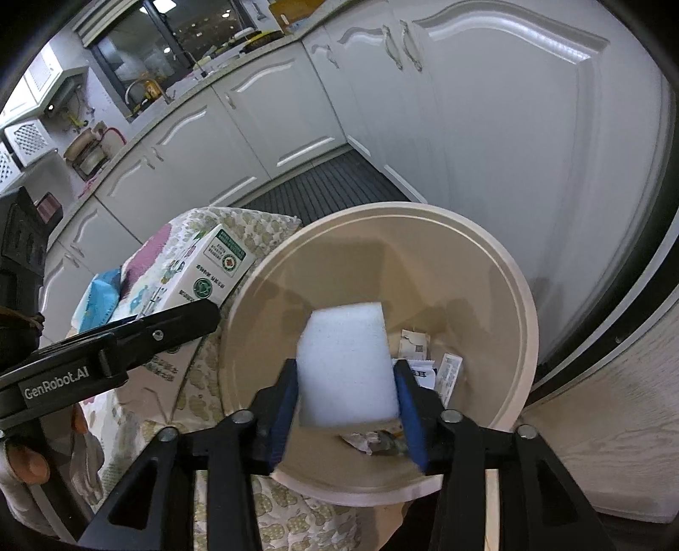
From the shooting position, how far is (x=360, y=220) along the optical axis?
270 millimetres

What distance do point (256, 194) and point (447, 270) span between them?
1349mm

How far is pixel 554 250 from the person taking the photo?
277 millimetres

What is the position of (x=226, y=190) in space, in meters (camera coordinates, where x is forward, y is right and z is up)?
(1.262, -0.637, 0.621)

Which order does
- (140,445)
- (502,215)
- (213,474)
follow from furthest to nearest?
1. (502,215)
2. (140,445)
3. (213,474)

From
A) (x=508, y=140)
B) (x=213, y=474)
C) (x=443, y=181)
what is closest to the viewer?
(x=213, y=474)

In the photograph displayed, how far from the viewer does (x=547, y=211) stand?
255 millimetres

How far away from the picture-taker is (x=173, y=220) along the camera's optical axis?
312mm

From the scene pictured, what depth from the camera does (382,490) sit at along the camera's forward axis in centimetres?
12.6

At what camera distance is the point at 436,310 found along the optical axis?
1.177ft

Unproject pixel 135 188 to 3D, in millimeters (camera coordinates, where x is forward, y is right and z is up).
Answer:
(1010, -1138, 625)

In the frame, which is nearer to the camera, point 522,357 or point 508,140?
point 522,357

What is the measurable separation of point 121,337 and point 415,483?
16.8 centimetres

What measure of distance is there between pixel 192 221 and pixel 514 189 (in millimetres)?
447

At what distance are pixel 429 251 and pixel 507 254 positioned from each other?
0.324 feet

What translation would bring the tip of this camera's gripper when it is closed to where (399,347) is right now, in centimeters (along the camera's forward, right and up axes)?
(30.0, 9.6, -4.0)

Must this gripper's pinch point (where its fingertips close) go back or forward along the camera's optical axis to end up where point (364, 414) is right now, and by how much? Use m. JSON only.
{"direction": "back", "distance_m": 0.031}

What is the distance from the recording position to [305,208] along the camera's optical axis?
111.0 cm

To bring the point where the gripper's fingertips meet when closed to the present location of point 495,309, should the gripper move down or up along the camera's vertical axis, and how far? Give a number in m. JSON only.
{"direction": "up", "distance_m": 0.030}

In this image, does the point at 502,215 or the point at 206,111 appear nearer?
the point at 502,215

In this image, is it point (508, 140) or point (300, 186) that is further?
point (300, 186)

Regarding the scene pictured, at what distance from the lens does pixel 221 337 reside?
230 mm

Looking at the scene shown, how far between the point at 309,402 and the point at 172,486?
0.07m

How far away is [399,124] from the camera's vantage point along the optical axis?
21.69 inches

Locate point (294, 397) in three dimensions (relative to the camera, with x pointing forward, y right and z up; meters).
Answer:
(0.101, -0.019, -0.039)

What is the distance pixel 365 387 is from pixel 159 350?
9.6cm

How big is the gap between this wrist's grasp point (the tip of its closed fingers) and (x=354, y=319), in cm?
2.9
